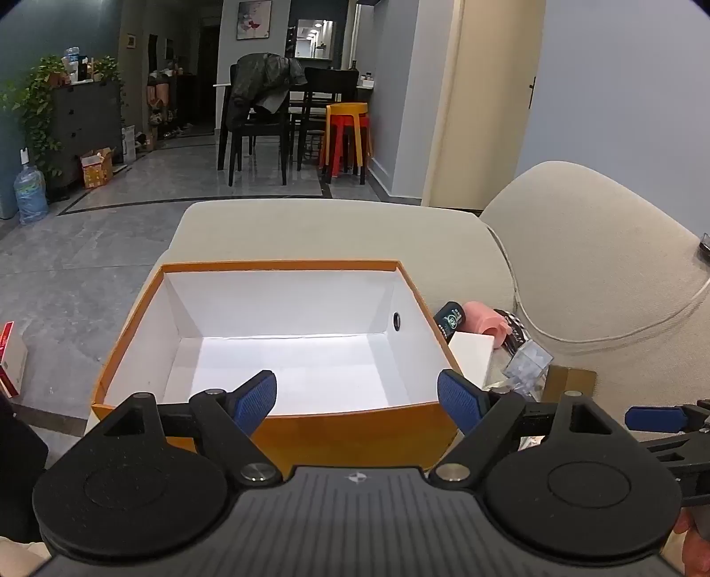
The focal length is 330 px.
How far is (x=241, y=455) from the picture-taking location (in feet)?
0.212

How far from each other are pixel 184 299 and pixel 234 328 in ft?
0.245

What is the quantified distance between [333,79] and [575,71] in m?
2.034

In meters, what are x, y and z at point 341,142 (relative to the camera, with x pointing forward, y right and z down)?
(2.115, -0.170, -1.078)

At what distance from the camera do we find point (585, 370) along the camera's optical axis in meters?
0.339

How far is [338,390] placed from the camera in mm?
355

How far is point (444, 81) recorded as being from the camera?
5.030ft

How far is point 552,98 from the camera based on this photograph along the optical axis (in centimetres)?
68.1

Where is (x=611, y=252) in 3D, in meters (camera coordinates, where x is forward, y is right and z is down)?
(0.361, 0.343, -0.061)

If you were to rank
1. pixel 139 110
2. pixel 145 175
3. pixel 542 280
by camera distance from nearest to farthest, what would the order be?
pixel 542 280, pixel 145 175, pixel 139 110

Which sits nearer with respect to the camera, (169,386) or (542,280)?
(169,386)

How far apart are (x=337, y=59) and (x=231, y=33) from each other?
1.602 meters

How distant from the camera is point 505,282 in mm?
545

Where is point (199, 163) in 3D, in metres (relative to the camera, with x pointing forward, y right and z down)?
(2.646, -1.592, -1.262)

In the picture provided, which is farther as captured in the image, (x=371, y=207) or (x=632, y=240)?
(x=371, y=207)

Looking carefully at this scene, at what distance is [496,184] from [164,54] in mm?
5229

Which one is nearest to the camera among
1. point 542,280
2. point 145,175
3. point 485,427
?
point 485,427

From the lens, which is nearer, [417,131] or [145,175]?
[417,131]

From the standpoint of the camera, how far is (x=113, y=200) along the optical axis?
1811 mm

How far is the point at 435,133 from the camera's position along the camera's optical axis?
1722mm

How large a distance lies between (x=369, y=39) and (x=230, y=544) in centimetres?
313.4

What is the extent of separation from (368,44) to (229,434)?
3.067 m

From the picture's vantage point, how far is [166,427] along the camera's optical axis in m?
0.081
